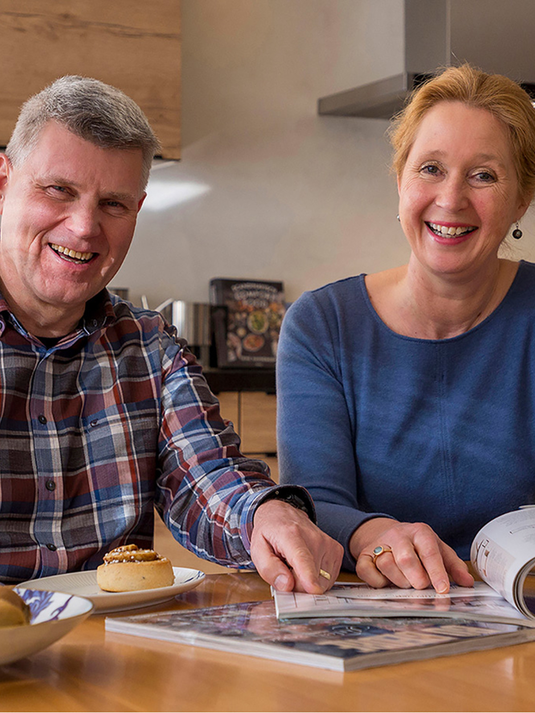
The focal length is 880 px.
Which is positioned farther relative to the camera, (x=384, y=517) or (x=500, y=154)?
(x=500, y=154)

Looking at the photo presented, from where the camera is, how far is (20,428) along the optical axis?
4.10ft

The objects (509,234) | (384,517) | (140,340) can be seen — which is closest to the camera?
(384,517)

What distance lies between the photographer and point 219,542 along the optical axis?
46.6 inches

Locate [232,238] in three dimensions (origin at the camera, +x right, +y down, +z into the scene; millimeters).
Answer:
(-159, -537, 3975)

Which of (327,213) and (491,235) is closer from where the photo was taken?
(491,235)

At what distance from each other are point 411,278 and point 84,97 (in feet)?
2.12

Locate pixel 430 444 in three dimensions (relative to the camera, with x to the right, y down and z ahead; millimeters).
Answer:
(270, 146, 1456)

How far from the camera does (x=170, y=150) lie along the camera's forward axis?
137 inches

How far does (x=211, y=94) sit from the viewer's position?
3922 millimetres

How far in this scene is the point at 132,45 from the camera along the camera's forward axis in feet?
11.0

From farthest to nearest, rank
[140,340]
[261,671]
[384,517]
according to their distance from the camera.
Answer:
1. [140,340]
2. [384,517]
3. [261,671]

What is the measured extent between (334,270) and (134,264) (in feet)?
3.27

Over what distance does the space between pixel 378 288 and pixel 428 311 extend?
0.39ft

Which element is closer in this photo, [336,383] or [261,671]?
[261,671]

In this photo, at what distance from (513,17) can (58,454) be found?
9.22ft

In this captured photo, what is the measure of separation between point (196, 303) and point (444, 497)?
8.03 feet

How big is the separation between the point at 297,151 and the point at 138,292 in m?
1.04

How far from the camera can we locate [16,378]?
4.15ft

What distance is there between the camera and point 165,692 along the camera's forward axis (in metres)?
0.65

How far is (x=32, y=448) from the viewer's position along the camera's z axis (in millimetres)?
1251

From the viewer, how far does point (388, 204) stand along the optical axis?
434cm

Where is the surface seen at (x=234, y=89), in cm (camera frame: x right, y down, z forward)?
(-15, -121, 397)
